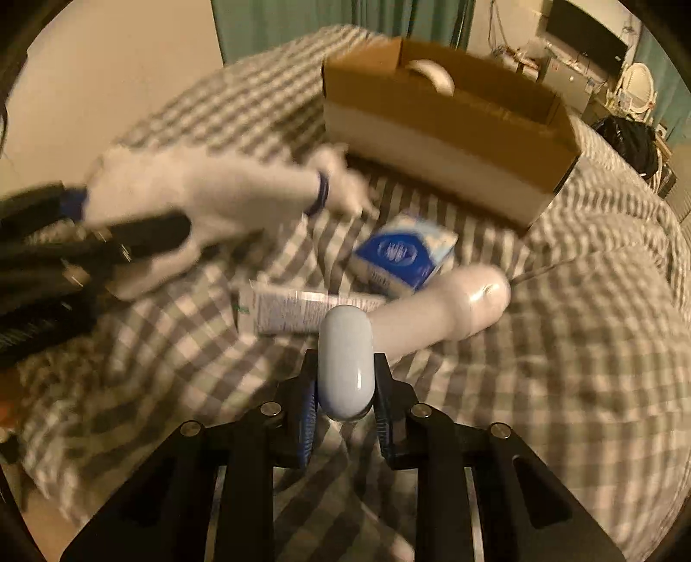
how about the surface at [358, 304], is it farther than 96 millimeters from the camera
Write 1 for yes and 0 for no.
1
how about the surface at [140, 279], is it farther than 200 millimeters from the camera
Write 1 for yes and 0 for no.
0
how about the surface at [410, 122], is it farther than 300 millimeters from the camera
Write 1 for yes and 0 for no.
0
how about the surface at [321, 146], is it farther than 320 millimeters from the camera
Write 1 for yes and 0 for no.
0
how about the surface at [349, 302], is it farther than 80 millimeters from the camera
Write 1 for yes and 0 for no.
1
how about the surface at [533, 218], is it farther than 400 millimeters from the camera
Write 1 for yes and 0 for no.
0
